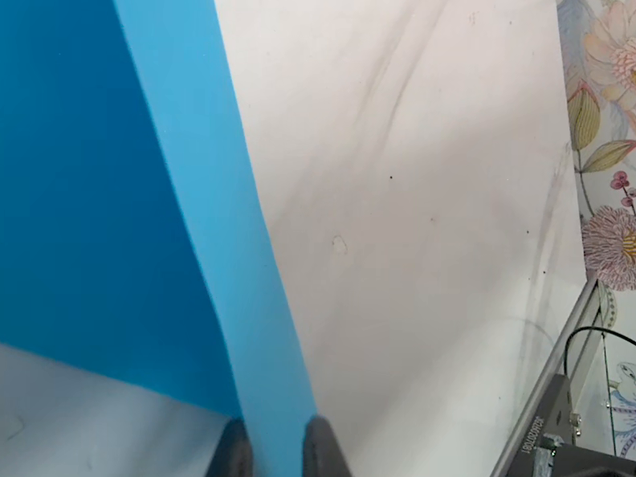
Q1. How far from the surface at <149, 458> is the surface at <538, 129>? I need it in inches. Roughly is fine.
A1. 17 inches

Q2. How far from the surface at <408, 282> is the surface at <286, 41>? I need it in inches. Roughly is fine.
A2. 5 inches

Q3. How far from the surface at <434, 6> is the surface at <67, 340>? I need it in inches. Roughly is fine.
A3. 10 inches

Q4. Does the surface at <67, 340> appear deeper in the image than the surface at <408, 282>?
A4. Nope

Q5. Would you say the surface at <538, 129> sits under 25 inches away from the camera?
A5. Yep

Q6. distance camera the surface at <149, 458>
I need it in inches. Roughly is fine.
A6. 6 inches

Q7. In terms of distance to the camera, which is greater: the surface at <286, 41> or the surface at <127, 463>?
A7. The surface at <286, 41>

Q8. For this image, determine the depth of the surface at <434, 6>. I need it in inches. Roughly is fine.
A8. 12 inches

